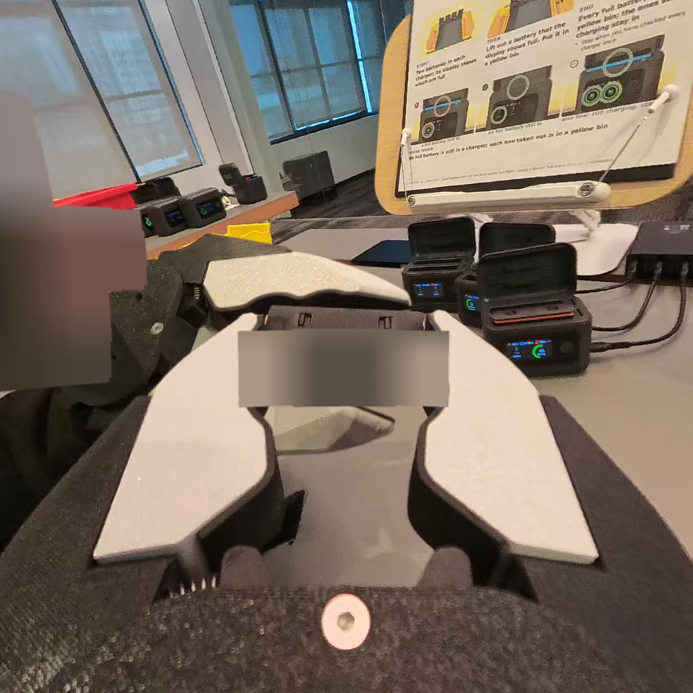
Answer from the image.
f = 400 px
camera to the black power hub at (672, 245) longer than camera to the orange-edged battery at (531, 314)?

Yes

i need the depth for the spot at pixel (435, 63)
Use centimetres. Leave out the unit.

46.4

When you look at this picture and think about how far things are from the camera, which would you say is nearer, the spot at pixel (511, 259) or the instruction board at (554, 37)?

spot at pixel (511, 259)

